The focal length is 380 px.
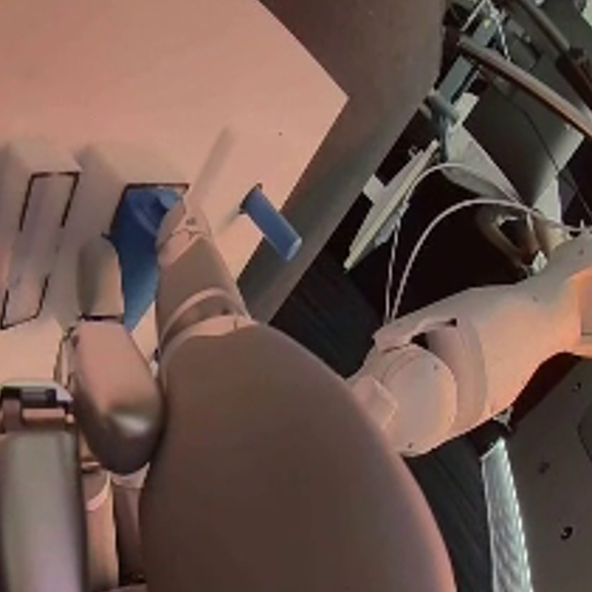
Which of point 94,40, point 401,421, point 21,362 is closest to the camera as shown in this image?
point 94,40

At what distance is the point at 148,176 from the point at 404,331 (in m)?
0.308

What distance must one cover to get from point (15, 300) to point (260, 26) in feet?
0.443

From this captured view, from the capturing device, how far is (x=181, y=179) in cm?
14.4

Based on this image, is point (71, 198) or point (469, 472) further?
point (469, 472)

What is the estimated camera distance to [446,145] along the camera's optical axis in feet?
4.413

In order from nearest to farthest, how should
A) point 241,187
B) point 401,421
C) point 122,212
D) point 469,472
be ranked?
point 122,212 → point 241,187 → point 401,421 → point 469,472

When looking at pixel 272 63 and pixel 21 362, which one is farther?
pixel 272 63

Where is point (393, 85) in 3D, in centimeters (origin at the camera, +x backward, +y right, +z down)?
(-42.9, 12.0, -19.3)

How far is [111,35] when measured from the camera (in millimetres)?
93

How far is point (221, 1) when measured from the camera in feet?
0.410

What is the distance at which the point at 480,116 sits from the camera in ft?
4.576

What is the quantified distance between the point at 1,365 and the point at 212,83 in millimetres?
135

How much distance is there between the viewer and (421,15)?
0.356 m

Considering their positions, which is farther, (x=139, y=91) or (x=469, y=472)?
(x=469, y=472)

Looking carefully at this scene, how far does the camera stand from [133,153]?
0.131 metres

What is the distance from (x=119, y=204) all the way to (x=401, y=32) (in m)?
0.326

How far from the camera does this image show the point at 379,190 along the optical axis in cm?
154.1

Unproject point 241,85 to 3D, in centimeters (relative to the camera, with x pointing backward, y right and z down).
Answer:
(-17.0, -2.2, -7.9)

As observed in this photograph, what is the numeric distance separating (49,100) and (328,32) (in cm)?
17.8

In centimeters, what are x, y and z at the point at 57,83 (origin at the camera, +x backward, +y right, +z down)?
(-8.6, -6.2, -5.0)

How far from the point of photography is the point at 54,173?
9.0 cm

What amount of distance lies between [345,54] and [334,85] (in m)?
0.020
